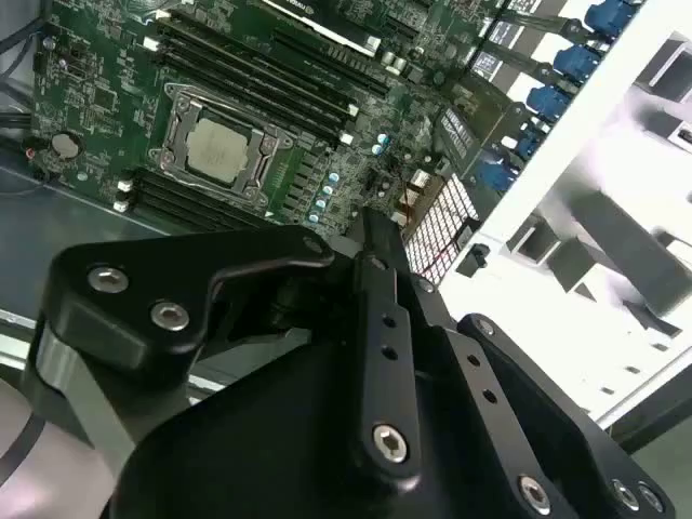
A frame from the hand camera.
Give the depth of the spot at pixel <494, 61> relative to the camera. Use a full sentence. -> Judging by eye, the spot at pixel <494, 61> is 284 millimeters from the camera.
Give the depth of the spot at pixel <319, 301> relative to the camera. Use a full sentence. -> Judging by eye, the spot at pixel <319, 301> is 112 millimeters from the camera.
Give the depth of the spot at pixel <414, 43> relative to the camera. Use a full sentence. -> Judging by eye, the spot at pixel <414, 43> is 297 millimeters from the camera.
Give the depth of the spot at pixel <484, 486> relative to the camera. Use a full sentence. -> Judging by eye, the spot at pixel <484, 486> is 67 millimeters from the camera.
